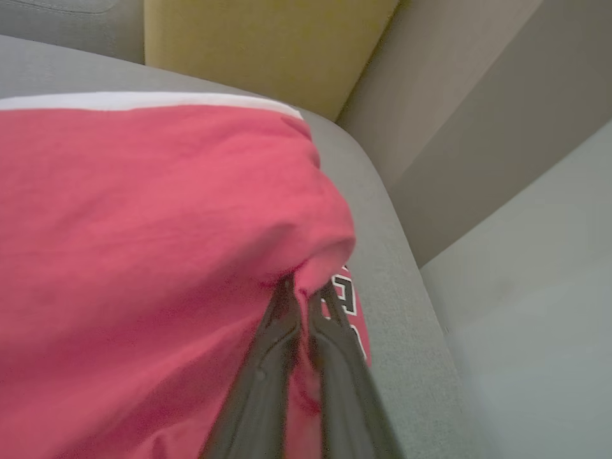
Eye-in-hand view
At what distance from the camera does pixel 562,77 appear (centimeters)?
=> 33.8 centimeters
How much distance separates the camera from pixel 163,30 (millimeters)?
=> 412 millimeters
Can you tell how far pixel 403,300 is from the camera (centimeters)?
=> 27.5 centimeters
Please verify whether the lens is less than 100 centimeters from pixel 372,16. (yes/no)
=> Yes
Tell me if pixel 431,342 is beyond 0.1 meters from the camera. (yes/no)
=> Yes
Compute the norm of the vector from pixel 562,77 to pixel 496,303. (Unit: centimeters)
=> 32.3 centimeters
